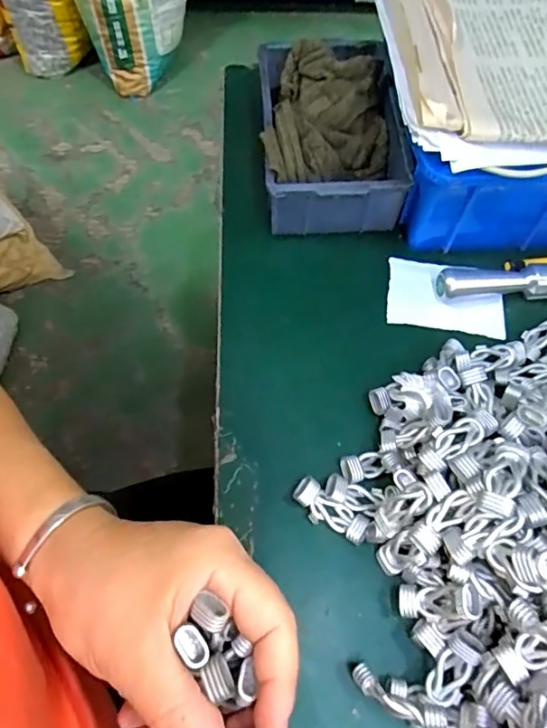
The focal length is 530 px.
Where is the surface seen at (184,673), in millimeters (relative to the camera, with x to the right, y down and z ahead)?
(-32, 112, 192)

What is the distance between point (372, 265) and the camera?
1.218 feet

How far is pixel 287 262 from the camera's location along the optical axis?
1.232 ft

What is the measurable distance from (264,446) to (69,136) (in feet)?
4.618

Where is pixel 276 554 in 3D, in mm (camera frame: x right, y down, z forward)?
(1, 105, 292)

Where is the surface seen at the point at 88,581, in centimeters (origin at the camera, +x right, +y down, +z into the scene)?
(-7.1, 8.3, 20.2)

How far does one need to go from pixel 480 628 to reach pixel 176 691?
0.488ft

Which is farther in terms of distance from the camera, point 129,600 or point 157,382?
point 157,382

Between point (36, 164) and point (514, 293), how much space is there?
4.643ft

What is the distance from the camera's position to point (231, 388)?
33.5cm

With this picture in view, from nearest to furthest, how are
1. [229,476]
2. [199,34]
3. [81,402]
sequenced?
[229,476] → [81,402] → [199,34]

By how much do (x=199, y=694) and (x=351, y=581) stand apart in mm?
117

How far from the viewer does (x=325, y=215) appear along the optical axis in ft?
1.176

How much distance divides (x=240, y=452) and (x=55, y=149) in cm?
139.9

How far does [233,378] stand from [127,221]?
1.065 meters

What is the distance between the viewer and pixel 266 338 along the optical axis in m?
0.354

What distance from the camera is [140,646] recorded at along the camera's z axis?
19.3cm

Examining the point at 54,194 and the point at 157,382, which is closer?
the point at 157,382

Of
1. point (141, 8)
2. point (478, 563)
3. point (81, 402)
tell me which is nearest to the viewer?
point (478, 563)

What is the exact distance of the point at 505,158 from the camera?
0.287 metres

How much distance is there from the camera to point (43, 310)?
121.2 centimetres

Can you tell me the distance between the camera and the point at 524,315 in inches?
14.30

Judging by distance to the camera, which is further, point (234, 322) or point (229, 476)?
point (234, 322)
